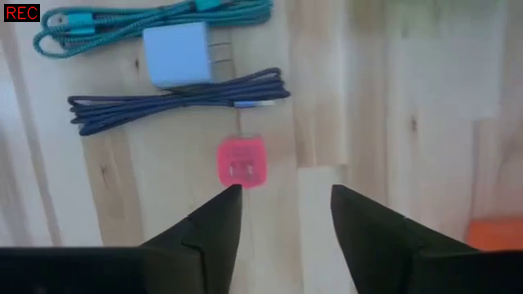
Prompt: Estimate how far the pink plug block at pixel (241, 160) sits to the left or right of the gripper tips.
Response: 2.5 centimetres to the left

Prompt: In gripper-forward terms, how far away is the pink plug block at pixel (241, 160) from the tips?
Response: 7.5 centimetres

